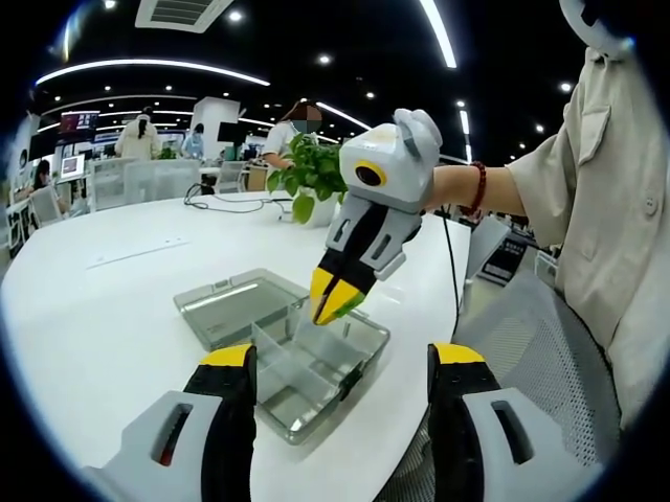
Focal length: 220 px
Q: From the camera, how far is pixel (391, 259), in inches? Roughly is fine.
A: 7 inches.
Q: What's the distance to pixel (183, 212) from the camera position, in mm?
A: 656 millimeters.
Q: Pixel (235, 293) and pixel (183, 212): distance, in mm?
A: 596 millimeters.
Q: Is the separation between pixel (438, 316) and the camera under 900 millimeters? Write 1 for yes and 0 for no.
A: 1
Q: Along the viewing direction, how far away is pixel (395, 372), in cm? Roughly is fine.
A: 23 centimeters.
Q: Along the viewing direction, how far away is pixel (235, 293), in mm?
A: 289 millimeters.
